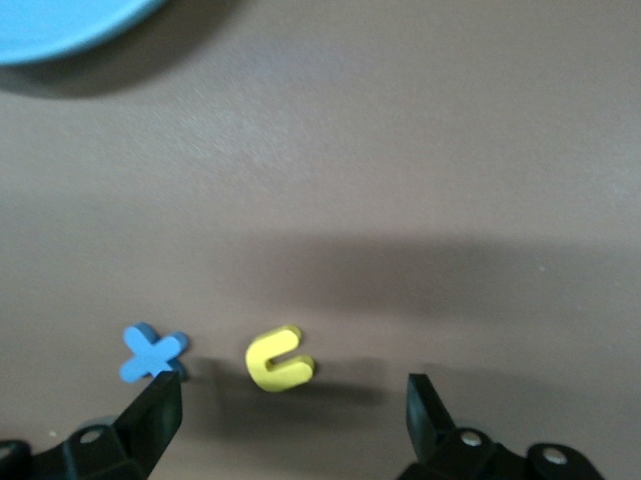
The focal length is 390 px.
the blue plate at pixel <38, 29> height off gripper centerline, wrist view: Up 14.2 cm.
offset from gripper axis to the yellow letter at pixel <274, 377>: Left 0.9 cm, then up 0.6 cm.
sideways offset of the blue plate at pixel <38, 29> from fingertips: Left 9.9 cm.
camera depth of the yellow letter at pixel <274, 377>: 15.6 cm.
